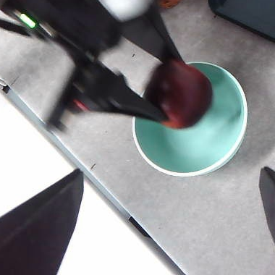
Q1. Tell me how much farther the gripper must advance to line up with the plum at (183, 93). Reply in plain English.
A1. The plum at (183, 93) lies ahead of the gripper tips, along the gripper axis, by 14.0cm.

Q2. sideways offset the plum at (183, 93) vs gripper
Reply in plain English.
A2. The sideways correction needed to align the end effector with the plum at (183, 93) is 0.9cm right.

